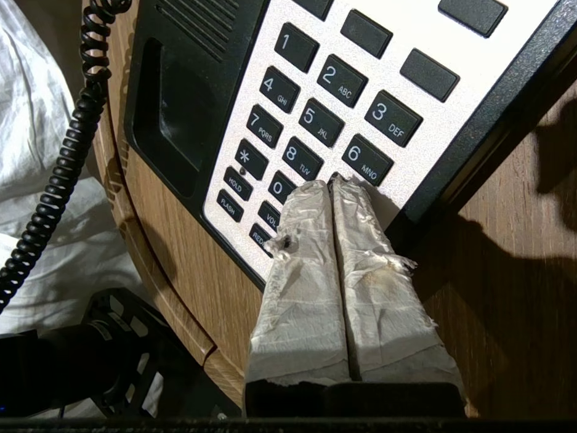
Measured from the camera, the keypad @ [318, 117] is 12.6 centimetres away.
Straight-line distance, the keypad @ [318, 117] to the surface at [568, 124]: 7.7 centimetres.
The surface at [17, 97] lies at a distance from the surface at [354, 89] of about 38.2 centimetres.
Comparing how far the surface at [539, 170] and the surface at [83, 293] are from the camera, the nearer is the surface at [539, 170].
